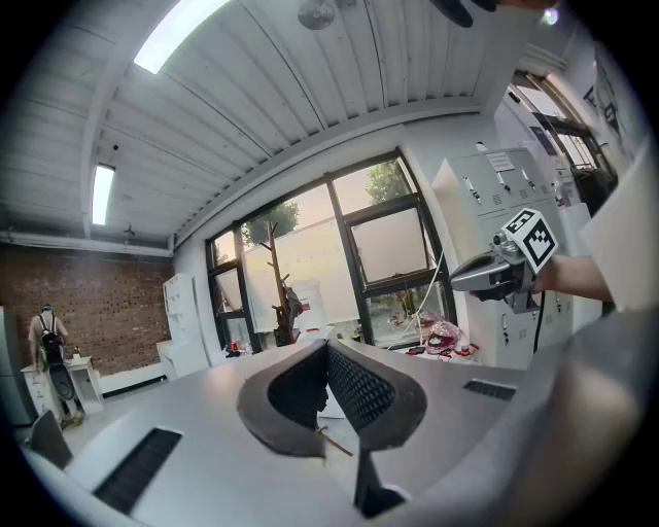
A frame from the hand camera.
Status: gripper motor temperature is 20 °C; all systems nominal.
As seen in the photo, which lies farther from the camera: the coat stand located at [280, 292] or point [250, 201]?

I think point [250, 201].

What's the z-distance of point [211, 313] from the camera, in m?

2.45 m.

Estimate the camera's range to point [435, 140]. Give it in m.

Roughly 1.18 m.

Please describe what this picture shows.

The picture is a wide-angle view of a room with large dark-framed windows, a brick wall, and pale lockers, with gripper jaws in the foreground and an arm beside a device bearing a black-and-white marker cube.

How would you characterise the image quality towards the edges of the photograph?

The edges show strong fisheye distortion and fade into dark corners.

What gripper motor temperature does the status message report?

20 °C

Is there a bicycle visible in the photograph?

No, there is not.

